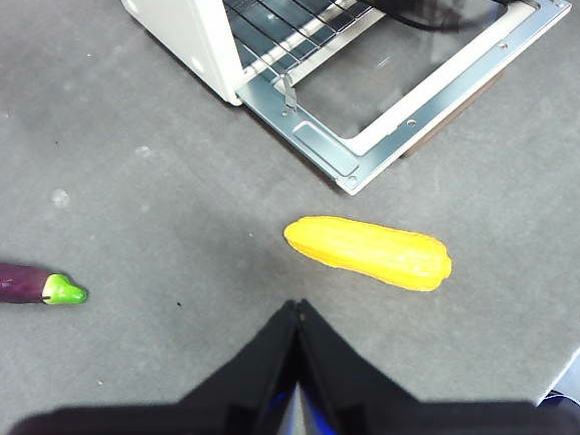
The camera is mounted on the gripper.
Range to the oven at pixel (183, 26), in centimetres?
It's 40.1 cm away.
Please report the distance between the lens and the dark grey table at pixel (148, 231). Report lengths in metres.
It's roughly 0.429 m from the lens.
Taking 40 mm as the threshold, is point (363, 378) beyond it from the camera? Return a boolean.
true
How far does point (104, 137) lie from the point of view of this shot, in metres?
About 0.487 m from the camera.
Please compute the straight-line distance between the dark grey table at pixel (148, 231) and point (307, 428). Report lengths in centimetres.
About 34.9 cm.
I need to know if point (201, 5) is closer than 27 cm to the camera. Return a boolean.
false
